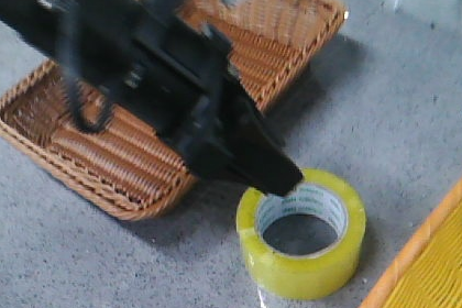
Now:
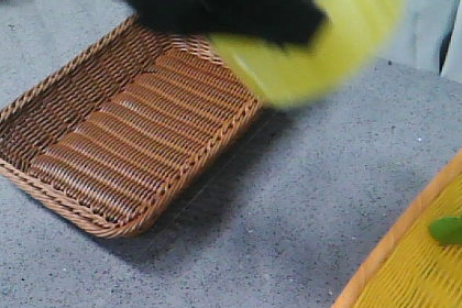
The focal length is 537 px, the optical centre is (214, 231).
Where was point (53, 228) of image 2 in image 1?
[75, 207]
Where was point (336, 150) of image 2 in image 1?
[372, 124]
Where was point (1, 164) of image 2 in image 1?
[20, 140]
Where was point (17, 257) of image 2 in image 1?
[38, 238]
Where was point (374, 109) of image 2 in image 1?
[415, 78]
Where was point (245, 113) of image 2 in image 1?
[276, 85]
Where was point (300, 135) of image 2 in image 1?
[334, 107]
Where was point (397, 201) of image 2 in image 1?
[438, 181]
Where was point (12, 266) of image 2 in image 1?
[34, 247]
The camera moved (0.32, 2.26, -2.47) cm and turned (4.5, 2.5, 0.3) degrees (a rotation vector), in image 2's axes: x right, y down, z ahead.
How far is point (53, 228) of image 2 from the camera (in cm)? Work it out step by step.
In image 1: (75, 207)
Lens distortion: small
Corrected for the turn = (75, 207) rotated by (-4.5, -2.5, -0.3) degrees = (50, 250)
Shift in y = 250 − 228 = 22 px
Pixels from centre = 250 − 231 = 19 px
Depth = (focal length × move down − pixels from centre × move ahead) ÷ shift = (537 × 2.26 − 19 × (-2.47)) ÷ 22 = (1213.62 − (-46.93)) ÷ 22 = 1260.55 ÷ 22 = 57.3 cm
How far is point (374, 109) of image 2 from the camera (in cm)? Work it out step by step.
In image 1: (415, 78)
Lens distortion: small
Corrected for the turn = (415, 78) rotated by (-4.5, -2.5, -0.3) degrees = (385, 124)
Shift in y = 124 − 109 = 15 px
Pixels from centre = 124 − 231 = -107 px
Depth = (focal length × move down − pixels from centre × move ahead) ÷ shift = (537 × 2.26 − (-107) × (-2.47)) ÷ 15 = (1213.62 − 264.29) ÷ 15 = 949.33 ÷ 15 = 63.3 cm
